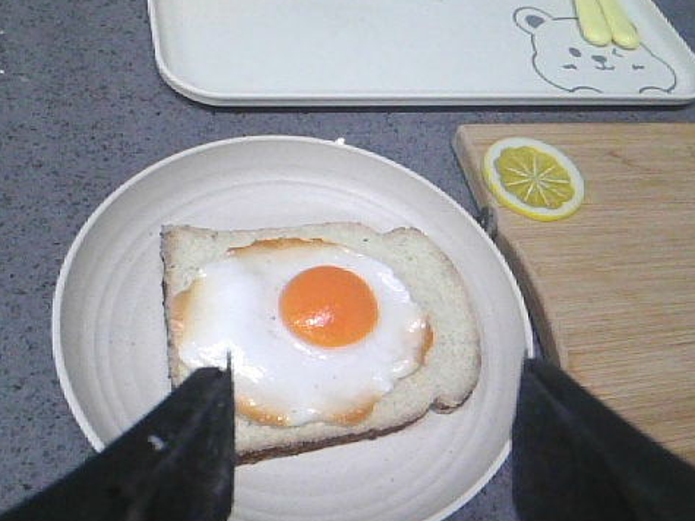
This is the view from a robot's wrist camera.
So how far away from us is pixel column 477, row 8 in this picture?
50.9 cm.

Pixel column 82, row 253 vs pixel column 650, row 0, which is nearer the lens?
Pixel column 82, row 253.

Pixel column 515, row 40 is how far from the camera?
49.4 cm.

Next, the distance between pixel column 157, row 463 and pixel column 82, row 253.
22.7 cm.

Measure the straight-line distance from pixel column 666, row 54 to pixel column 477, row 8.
14.4 cm.

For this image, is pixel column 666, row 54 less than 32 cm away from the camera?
Nope.

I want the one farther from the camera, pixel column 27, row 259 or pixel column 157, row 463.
Pixel column 27, row 259.

